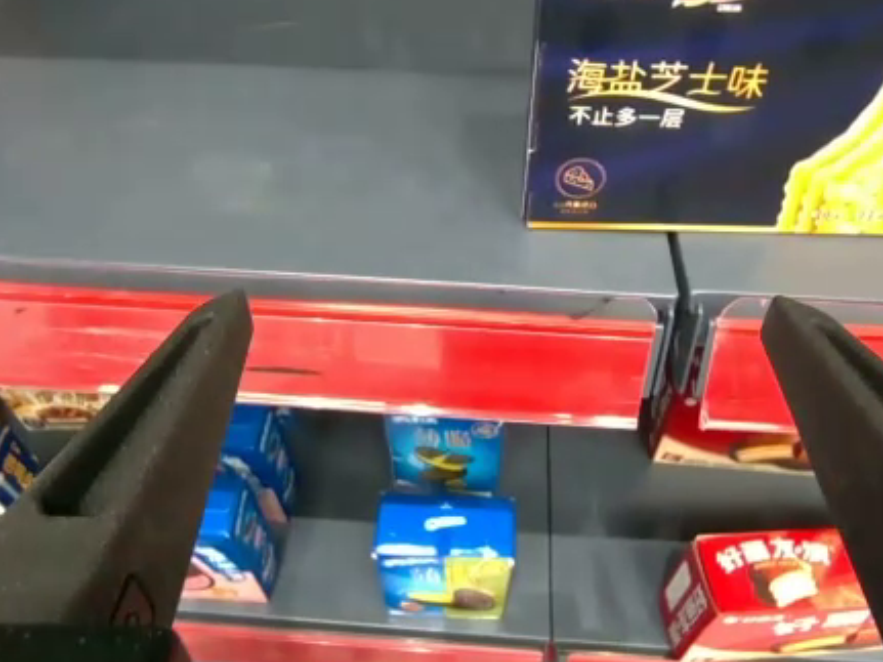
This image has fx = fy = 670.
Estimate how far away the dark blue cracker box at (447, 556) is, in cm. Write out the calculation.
Actual span: about 9.8 cm
Endpoints: (373, 554), (512, 558)
Span in pixels = sqrt((512 - 373)^2 + (558 - 554)^2) = 139 px
Depth = focal length * actual span / span in pixels = 670 * 9.8 / 139 = 47.2 cm
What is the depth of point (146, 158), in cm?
28.1
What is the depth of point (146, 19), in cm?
36.3
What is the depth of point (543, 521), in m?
0.623
